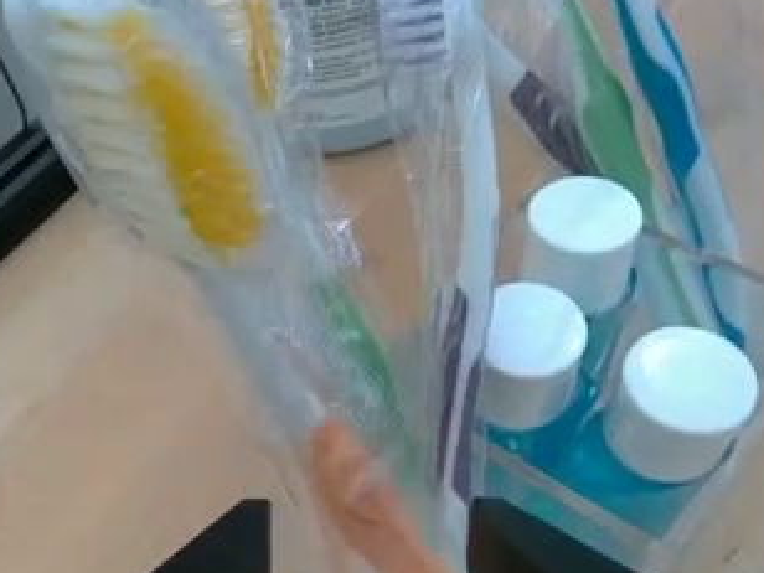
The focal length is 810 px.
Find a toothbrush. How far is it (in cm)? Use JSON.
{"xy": [658, 63], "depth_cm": 16.3}
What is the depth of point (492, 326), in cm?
15.1
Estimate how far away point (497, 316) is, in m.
0.151
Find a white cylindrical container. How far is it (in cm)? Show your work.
Position in the image: (678, 413)
Edge pixels: (651, 479), (710, 332)
Size in the image = √((710 - 651)² + (479 - 332)²) = 158 px
Actual size ≈ 2.9 cm
Depth = focal length · actual size / size in the image = 810 · 2.9 / 158 = 14.9 cm
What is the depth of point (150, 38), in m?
0.067
